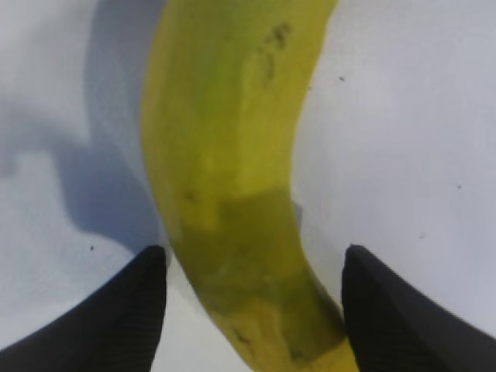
Up or down in my own frame, to aim at the banana at pixel (232,177)?

up

